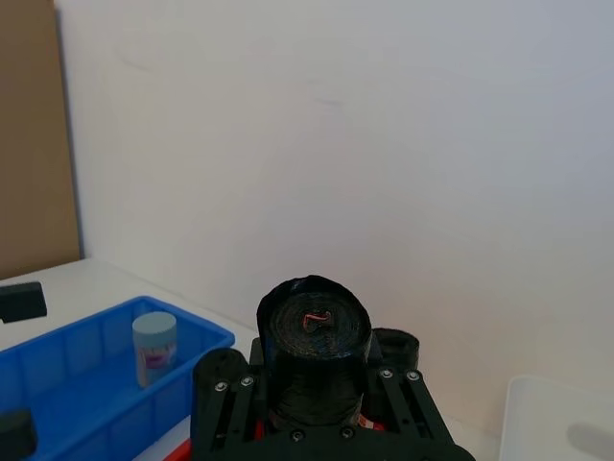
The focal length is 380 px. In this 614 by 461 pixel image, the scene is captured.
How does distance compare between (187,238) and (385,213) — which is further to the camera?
(187,238)

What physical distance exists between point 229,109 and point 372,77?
214 millimetres

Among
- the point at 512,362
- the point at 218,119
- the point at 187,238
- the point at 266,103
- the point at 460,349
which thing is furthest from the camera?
the point at 187,238

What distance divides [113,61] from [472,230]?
622mm

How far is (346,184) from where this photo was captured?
46.3cm

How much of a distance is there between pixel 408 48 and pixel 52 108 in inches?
26.21

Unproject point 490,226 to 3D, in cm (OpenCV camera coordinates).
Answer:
(19.0, -0.5, 38.6)

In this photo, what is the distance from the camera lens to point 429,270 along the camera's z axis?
432 mm

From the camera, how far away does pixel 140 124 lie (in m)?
0.64

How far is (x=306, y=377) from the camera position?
131mm

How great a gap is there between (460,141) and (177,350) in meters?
0.43

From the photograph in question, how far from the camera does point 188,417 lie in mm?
421

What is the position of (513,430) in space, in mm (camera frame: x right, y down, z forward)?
(201, 192, 360)

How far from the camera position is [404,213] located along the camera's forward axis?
433mm

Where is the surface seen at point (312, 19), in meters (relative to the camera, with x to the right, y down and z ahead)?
(0.008, -0.246, 0.438)

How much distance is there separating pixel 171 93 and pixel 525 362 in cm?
59.3

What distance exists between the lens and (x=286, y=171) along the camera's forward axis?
50.6 centimetres

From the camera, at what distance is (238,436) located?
0.389 feet

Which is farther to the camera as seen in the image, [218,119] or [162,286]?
[162,286]

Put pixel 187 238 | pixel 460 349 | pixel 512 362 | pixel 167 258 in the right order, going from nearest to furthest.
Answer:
1. pixel 512 362
2. pixel 460 349
3. pixel 187 238
4. pixel 167 258

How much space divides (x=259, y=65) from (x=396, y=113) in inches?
7.75

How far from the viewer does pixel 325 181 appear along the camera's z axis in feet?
1.57
